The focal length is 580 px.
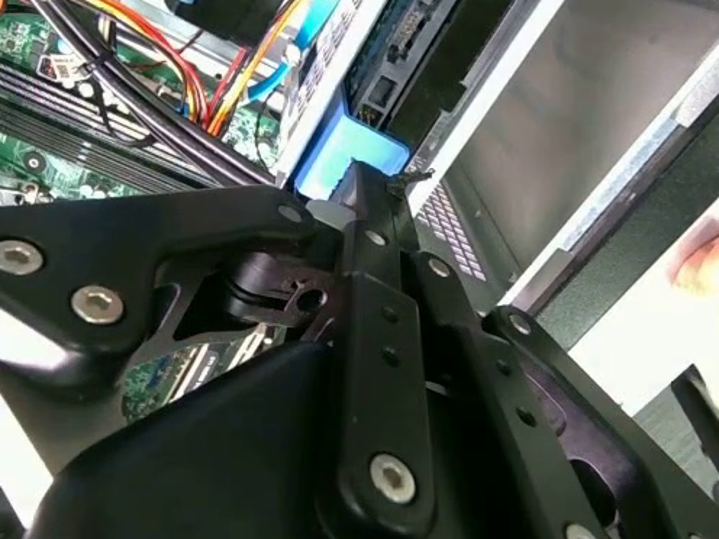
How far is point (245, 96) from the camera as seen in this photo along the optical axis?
0.771ft

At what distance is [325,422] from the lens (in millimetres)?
74

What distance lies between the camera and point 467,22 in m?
0.145

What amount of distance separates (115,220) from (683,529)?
9.4 cm

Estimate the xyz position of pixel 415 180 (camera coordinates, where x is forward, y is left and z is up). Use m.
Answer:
(0.166, -0.016, 0.026)

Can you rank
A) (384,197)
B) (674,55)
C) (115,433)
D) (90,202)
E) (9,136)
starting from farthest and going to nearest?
(9,136)
(674,55)
(384,197)
(90,202)
(115,433)

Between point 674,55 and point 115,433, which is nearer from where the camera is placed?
point 115,433

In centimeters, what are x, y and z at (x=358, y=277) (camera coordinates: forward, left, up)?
(9.9, 0.0, -0.1)

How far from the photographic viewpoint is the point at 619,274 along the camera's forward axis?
0.170m

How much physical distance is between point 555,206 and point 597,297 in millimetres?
52

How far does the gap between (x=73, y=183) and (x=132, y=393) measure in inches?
6.21

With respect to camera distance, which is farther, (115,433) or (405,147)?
(405,147)

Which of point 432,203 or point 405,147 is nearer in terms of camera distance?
point 405,147

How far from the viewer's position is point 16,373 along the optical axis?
0.068 metres

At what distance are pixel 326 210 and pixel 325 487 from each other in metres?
0.078

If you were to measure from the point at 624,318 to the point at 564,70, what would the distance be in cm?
23.6

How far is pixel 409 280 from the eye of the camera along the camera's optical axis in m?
0.122

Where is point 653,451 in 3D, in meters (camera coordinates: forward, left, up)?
(0.100, -0.049, -0.030)

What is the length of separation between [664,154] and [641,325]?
12.02 inches

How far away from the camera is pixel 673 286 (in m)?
0.405

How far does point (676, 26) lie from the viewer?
0.596 ft

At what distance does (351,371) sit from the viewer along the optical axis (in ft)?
0.254

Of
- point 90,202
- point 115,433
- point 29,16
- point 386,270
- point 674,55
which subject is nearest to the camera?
point 115,433
